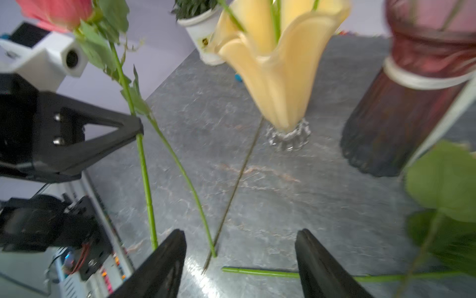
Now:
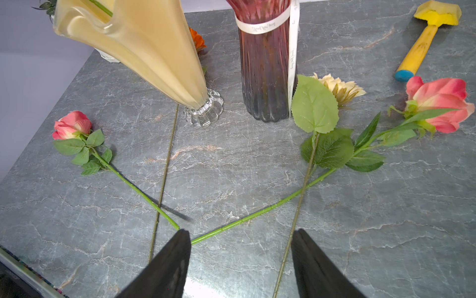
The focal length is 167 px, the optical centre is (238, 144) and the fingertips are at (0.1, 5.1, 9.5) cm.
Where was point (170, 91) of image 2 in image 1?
[270, 113]
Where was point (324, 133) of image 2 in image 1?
[455, 220]
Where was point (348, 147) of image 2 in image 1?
out of view
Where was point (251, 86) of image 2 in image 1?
[361, 130]
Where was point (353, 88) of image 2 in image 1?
out of view
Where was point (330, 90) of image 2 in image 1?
out of view
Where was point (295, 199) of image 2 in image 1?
[389, 284]
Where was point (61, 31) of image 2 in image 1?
[215, 50]
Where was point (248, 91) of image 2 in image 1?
[354, 133]
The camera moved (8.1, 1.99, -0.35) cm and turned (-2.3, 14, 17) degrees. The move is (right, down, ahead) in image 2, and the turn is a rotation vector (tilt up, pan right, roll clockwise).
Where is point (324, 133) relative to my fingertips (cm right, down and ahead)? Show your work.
In image 1: (455, 220)
Lens distortion: small
Without the rotation = (455, 220) rotated by (2.3, -14, -17) degrees = (377, 150)
Disparity in x = 377 - 324 = 53 px
Pixels from centre = 377 - 238 = 139 px
Depth = (focal length · move right - pixels from centre · move ahead) / disparity = (167 · 8.1 - 139 · (-0.35)) / 53 = (1352.7 - (-48.65)) / 53 = 1401.35 / 53 = 26.4 cm
Right of the camera = (x - centre x) · depth / focal length = (324 - 238) · 26.4 / 167 = 13.6 cm
Down from the camera = (y - centre y) · depth / focal length = (133 - 144) · 26.4 / 167 = -1.7 cm
From the fingertips = (right, down, depth) - fingertips = (13.6, -1.7, 26.4) - (0.1, 5.1, 9.5) = (13.5, -6.8, 16.9) cm
Between the fingers? no
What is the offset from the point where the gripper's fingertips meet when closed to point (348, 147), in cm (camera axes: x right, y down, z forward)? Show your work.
In image 1: out of view, so can't triangulate
Depth by eye ≈ 25.8 cm
Right of the camera ≈ 16.9 cm
Down from the camera ≈ 0.3 cm
From the fingertips = (right, down, depth) - fingertips = (16.9, 0.3, 25.8) - (0.1, 5.1, 9.5) = (16.8, -4.8, 16.3) cm
Between the fingers? no
